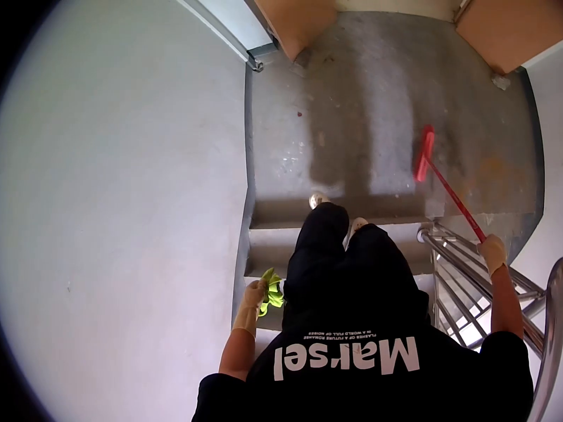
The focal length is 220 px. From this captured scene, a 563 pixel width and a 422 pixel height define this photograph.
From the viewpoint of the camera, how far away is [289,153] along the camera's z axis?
143.1 centimetres

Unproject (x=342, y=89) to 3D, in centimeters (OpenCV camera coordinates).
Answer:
(38.7, -83.1, 125.8)

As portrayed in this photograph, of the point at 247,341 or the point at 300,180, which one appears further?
the point at 300,180

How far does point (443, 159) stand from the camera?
3.782 feet

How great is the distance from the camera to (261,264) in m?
1.513

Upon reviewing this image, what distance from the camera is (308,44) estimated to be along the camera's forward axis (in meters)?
1.188

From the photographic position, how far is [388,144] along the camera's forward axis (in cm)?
125.4

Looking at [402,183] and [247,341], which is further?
[402,183]

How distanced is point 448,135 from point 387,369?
1.557m

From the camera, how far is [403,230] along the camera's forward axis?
1.118 m

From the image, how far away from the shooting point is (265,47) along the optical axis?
1.296 metres

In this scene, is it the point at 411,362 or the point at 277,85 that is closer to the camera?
the point at 411,362

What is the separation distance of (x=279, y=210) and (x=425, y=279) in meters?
1.023

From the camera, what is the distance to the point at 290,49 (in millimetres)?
1151

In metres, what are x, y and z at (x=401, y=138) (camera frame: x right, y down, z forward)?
(0.789, -0.496, 1.227)

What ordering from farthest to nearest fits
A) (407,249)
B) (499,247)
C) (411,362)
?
(407,249), (499,247), (411,362)

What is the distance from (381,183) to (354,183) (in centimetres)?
18.6

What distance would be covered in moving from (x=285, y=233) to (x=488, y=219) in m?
1.698

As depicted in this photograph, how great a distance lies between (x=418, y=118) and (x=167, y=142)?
57.85 inches

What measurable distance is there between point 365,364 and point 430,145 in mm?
1236

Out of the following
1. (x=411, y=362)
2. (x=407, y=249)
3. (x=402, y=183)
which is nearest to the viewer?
(x=411, y=362)

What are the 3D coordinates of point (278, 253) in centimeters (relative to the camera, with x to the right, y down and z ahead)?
(-2.4, 28.8, 145.0)

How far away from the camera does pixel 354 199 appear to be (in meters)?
1.352
